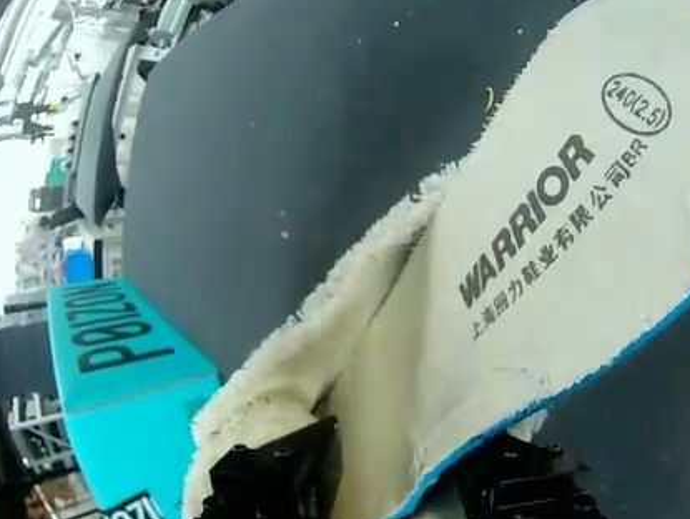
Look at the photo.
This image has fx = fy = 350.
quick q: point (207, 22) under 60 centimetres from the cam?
Yes
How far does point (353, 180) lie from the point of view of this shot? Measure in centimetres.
18.6
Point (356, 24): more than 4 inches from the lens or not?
Yes
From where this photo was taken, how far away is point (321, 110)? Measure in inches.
7.9
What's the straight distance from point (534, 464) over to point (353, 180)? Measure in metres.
0.157
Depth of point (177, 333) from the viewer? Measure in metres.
0.356
